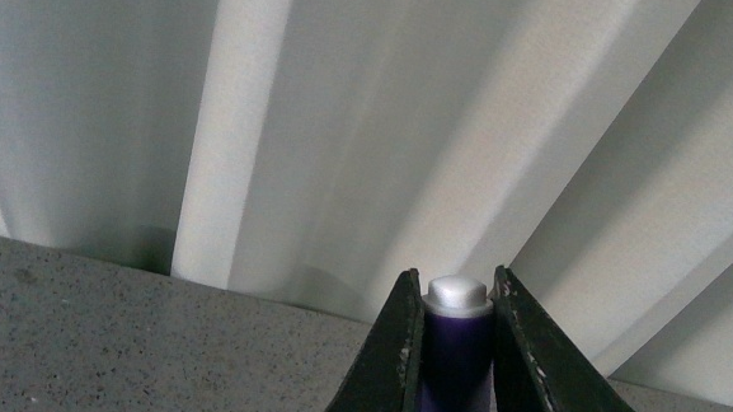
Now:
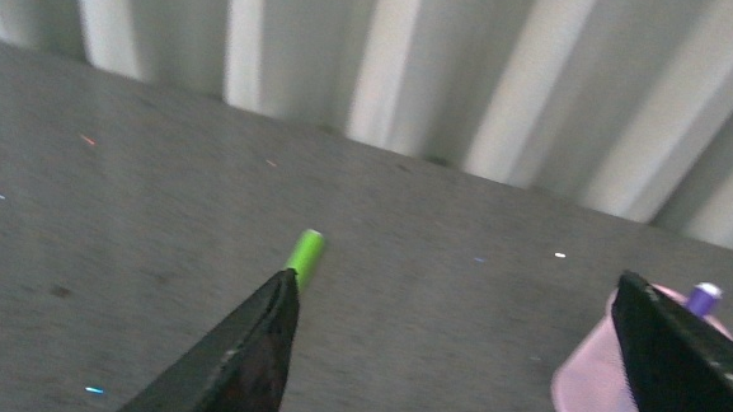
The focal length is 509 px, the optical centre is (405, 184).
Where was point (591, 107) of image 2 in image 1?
[355, 174]
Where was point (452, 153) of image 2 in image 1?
[153, 235]
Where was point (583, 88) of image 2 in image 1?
[330, 148]
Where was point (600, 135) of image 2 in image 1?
[379, 213]
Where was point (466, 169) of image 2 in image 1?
[172, 263]
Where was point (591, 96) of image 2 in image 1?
[350, 158]
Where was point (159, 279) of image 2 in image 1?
out of view
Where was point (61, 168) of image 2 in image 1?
out of view
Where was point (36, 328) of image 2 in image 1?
out of view
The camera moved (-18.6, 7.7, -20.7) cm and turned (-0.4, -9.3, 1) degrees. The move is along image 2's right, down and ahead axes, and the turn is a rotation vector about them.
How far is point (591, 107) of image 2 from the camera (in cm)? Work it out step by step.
In image 1: (355, 174)
Lens distortion: small
Without the rotation = (355, 174) rotated by (0.4, 9.3, -1) degrees = (438, 171)
Parallax in x = 438 - 591 = -153 px
Pixels from centre = 438 - 405 = 33 px
Depth = (focal length · move right - pixels from centre · move ahead) / parallax = (509 · (-18.6) - 33 · (-20.7)) / (-153) = (-9467.4 - (-683.1)) / (-153) = -8784.3 / (-153) = 57.4 cm
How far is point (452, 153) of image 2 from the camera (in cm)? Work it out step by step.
In image 1: (153, 235)
Lens distortion: small
Without the rotation = (153, 235) rotated by (0.4, 9.3, -1) degrees = (250, 232)
Parallax in x = 250 - 452 = -202 px
Pixels from centre = 250 - 405 = -155 px
Depth = (focal length · move right - pixels from centre · move ahead) / parallax = (509 · (-18.6) - (-155) · (-20.7)) / (-202) = (-9467.4 - 3208.5) / (-202) = -12675.9 / (-202) = 62.8 cm
